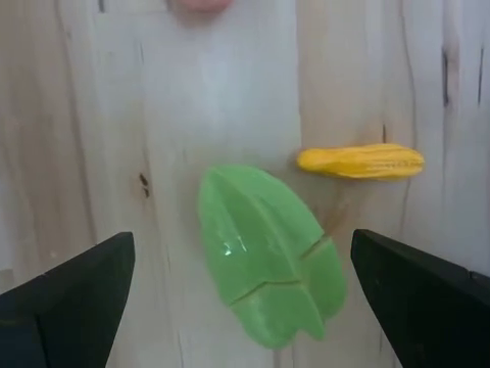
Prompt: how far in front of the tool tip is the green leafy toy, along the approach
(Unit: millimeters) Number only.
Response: 13

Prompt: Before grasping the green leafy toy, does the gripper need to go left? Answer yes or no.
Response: No.

